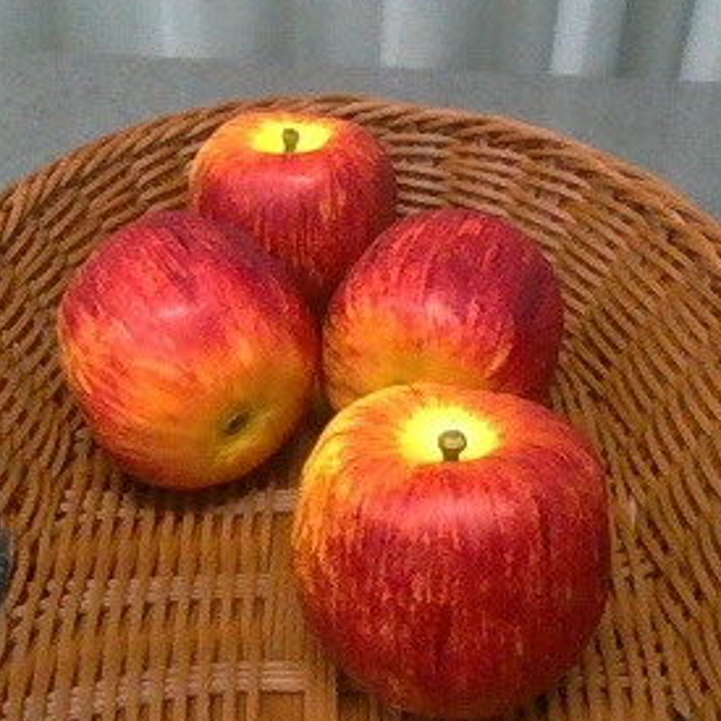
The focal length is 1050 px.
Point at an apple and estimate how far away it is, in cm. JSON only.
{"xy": [184, 331], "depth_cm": 26.3}
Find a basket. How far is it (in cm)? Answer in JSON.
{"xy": [161, 717], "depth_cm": 23.3}
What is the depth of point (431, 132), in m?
0.387
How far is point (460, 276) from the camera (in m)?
0.273
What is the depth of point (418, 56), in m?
0.631
